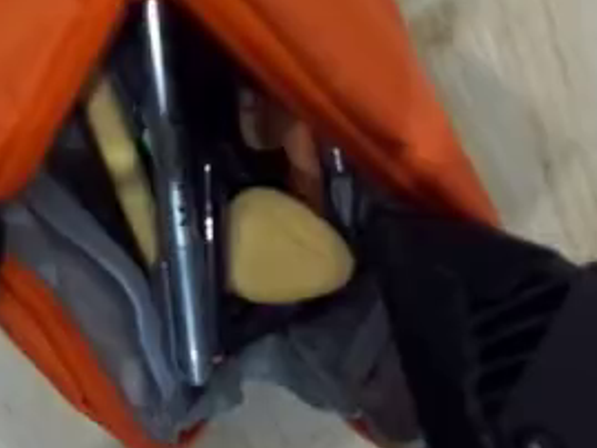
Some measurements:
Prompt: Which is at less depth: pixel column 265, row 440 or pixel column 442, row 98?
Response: pixel column 442, row 98

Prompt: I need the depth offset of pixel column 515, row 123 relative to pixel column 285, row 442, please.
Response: about -44 mm

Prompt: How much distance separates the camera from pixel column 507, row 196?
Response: about 290 mm

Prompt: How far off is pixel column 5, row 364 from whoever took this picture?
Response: about 294 mm

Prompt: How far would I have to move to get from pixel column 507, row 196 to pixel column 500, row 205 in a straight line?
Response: about 4 mm

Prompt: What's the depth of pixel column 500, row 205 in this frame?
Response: about 291 mm

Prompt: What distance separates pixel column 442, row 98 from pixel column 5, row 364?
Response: about 183 mm

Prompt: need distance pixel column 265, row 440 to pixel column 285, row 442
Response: about 8 mm

